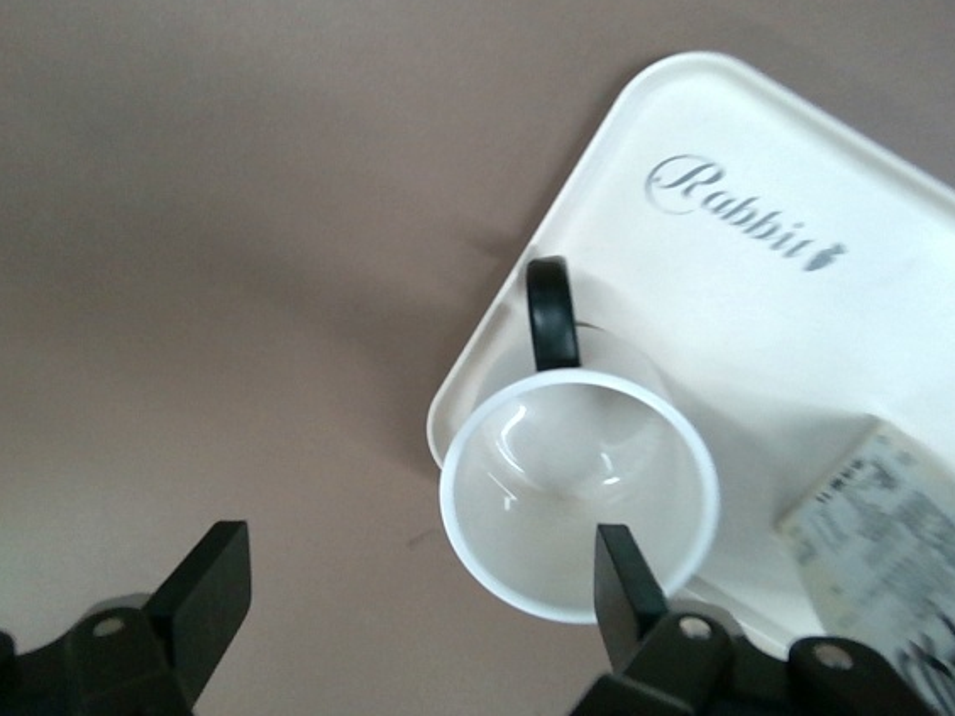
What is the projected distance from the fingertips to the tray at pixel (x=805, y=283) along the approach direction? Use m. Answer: 0.121 m
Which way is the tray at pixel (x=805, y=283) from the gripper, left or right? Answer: Right
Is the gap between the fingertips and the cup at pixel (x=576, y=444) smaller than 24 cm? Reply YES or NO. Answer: YES
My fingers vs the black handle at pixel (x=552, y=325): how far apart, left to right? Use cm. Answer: Right by 4.1 cm
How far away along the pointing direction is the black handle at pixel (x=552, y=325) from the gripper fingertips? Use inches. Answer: 2.6 in
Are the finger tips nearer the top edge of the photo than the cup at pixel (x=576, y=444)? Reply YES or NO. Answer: NO
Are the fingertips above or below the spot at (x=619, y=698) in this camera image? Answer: Above
